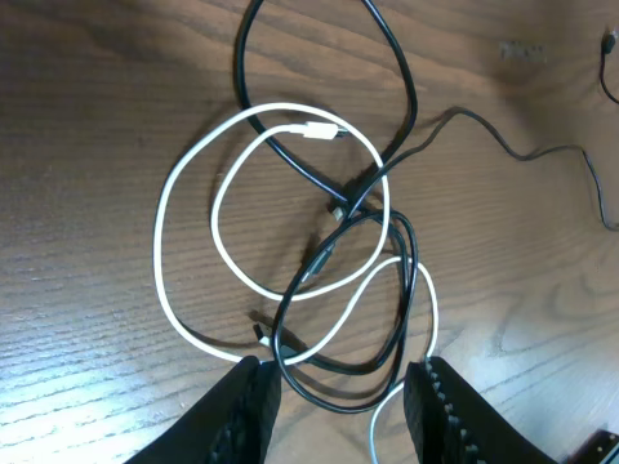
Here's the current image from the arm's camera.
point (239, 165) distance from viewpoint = 8.5 in
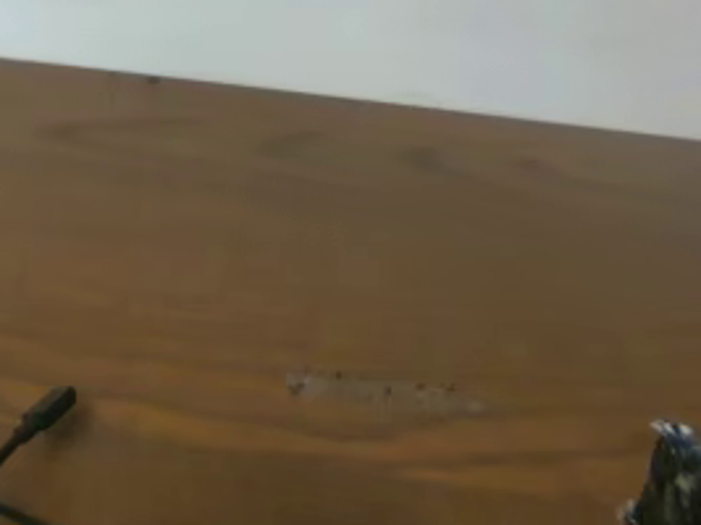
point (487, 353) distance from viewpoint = 15.6 in
